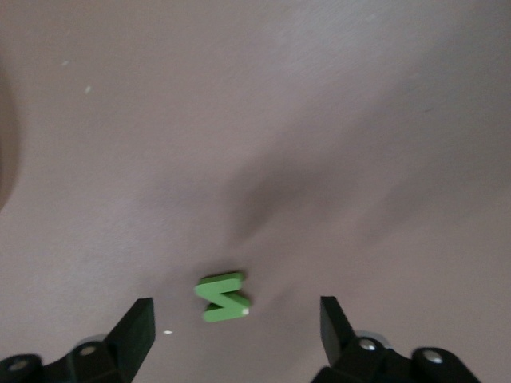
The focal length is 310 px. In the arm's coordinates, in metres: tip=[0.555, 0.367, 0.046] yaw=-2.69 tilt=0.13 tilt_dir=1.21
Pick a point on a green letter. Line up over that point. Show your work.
Green letter: pixel (222, 298)
Spot straight below the gripper: (247, 263)
Error right in the picture ≈ -0.018 m
Error up in the picture ≈ -0.023 m
Picture right, in the arm's axes = (cos(yaw), sin(yaw)) = (cos(-2.69), sin(-2.69)) = (-0.900, -0.436)
Picture up, in the arm's axes = (-sin(yaw), cos(yaw)) = (0.436, -0.900)
Move = error right × picture right + error up × picture up = -0.018 × (-0.900, -0.436) + (-0.023) × (0.436, -0.900) = (0.006, 0.029) m
Target = tip + move = (0.555, 0.367) + (0.006, 0.029) = (0.561, 0.396) m
Length of the move = √(0.006² + 0.029²) = 0.030 m
Already lined up (within 0.02 m)? 0.030 ≥ 0.02, so no
